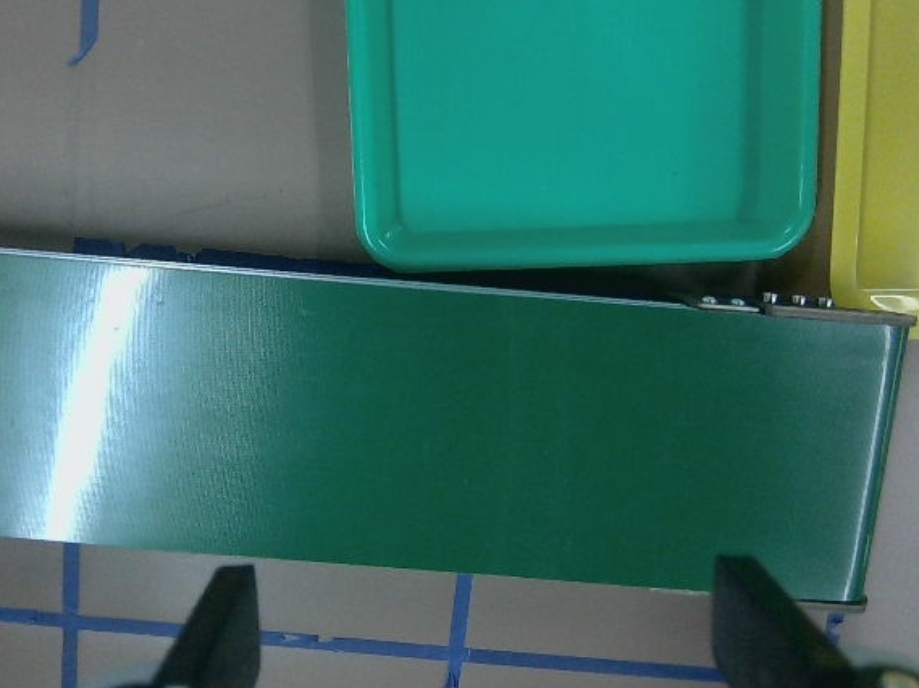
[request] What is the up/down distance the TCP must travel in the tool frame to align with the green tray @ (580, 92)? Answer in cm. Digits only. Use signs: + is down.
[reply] -14.8
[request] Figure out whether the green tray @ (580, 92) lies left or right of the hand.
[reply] right
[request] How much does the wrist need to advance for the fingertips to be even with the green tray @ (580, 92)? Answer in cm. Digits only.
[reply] 28.2
